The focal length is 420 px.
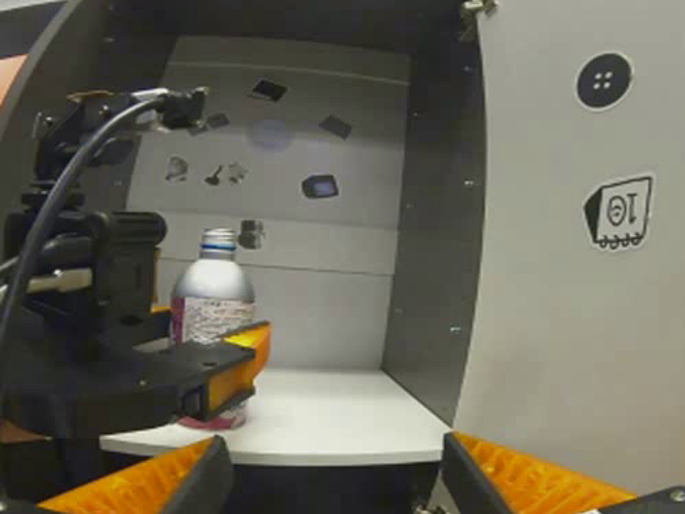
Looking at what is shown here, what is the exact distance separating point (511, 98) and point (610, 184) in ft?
0.502

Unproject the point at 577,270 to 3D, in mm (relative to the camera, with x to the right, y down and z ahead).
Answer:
(148, 6, 230)

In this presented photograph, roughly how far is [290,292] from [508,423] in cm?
38.3

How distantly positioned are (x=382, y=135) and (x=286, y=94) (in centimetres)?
16.3

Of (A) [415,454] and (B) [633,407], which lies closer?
(B) [633,407]

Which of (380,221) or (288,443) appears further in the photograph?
(380,221)

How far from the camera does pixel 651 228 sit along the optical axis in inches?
6.72

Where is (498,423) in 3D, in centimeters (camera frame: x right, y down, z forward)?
(12.2, 14.2, 27.9)

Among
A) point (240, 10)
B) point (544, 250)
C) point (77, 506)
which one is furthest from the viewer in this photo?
point (240, 10)

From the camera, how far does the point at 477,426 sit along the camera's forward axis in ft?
1.007

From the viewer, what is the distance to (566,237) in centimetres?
24.5

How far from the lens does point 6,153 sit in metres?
0.210

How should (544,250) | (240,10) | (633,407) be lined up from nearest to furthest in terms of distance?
(633,407) < (544,250) < (240,10)

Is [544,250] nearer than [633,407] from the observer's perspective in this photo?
No

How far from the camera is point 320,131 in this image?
592 millimetres

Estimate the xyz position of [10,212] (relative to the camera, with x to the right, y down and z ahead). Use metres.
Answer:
(-0.247, -0.047, 0.230)

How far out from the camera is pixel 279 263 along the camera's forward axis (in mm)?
581

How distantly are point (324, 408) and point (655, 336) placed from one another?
32.0cm

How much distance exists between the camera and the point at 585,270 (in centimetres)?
22.2

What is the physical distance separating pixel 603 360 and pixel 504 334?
0.109 metres

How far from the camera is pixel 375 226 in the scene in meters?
0.609

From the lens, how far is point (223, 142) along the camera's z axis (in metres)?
0.565

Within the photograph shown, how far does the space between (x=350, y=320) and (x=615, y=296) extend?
44.0 centimetres
